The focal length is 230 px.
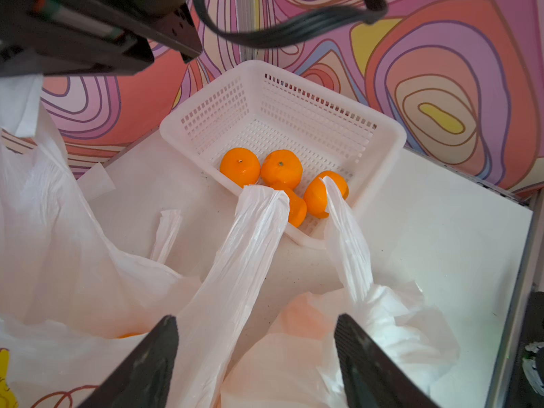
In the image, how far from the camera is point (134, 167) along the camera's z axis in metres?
0.469

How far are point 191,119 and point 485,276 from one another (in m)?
0.538

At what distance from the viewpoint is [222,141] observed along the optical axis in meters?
0.492

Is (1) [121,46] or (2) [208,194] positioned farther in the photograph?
(2) [208,194]

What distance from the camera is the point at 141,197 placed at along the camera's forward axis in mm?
431

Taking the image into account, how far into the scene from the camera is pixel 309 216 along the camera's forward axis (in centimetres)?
39.8

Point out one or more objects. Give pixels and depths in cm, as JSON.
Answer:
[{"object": "white basket", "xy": [317, 112], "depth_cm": 45.3}]

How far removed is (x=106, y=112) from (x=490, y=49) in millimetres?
692

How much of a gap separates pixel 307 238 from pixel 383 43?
41.3cm

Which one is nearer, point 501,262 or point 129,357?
point 129,357

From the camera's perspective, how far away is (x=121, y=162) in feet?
1.559

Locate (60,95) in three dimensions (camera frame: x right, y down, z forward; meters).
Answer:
(-0.383, -0.185, 0.381)

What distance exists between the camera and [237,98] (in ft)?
1.609

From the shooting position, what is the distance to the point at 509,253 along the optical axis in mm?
392

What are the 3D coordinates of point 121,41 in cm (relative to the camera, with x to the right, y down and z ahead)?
(-5.9, -6.0, 8.4)

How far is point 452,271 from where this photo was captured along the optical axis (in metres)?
0.374

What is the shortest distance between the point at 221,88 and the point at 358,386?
0.476 m

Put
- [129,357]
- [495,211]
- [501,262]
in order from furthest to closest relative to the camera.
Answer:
1. [495,211]
2. [501,262]
3. [129,357]
